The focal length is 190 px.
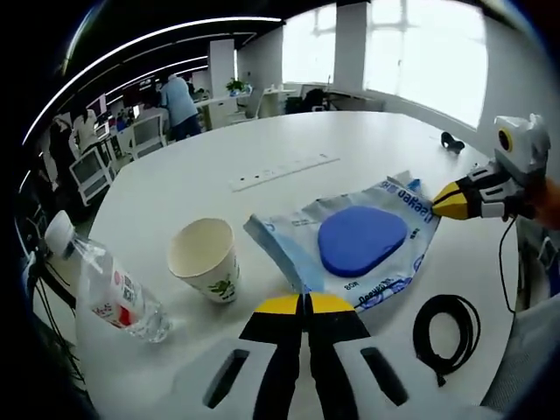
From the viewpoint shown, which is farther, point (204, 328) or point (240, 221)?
point (240, 221)

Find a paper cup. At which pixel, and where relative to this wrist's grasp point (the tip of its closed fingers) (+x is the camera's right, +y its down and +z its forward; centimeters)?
[205, 260], offset (-9.4, -0.4, 4.9)

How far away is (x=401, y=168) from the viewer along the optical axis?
45.9 cm

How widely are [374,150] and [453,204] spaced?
444 mm

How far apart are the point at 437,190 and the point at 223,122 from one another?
9.914ft

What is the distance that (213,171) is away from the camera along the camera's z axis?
0.427 m

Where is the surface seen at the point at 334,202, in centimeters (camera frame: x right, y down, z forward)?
(4.3, -1.5, 21.1)

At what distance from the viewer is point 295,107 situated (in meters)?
2.361

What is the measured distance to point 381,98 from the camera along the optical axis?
6.630 ft

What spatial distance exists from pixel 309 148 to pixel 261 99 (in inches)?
61.03

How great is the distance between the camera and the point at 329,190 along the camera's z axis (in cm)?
36.4

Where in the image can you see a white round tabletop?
[288, 144]

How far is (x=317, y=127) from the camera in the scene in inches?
28.41

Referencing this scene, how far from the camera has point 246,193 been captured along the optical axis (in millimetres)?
354

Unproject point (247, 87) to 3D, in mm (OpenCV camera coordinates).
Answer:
(-890, -2266, 2609)

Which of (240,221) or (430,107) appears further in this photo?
(430,107)

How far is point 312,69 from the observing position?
2779 millimetres

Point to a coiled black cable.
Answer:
(446, 325)

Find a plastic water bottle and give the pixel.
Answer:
(106, 292)

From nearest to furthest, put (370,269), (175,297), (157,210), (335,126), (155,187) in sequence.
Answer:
(370,269), (175,297), (157,210), (155,187), (335,126)

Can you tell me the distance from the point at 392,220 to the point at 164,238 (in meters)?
0.347
